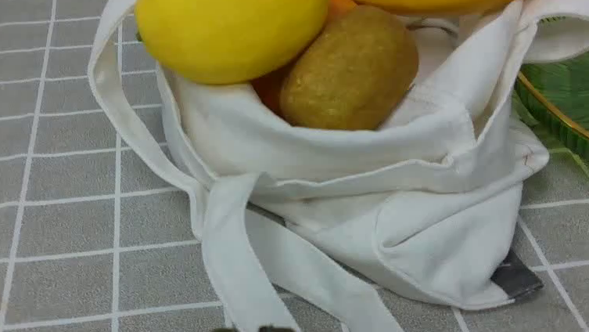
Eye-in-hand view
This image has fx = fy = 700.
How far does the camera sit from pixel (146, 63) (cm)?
44.2 centimeters
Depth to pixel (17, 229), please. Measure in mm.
326 millimeters
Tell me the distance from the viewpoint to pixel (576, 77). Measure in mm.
431 millimeters
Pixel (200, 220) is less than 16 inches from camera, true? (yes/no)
yes
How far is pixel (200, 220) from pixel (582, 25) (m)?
0.188 meters
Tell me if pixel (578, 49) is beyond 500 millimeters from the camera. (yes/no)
no
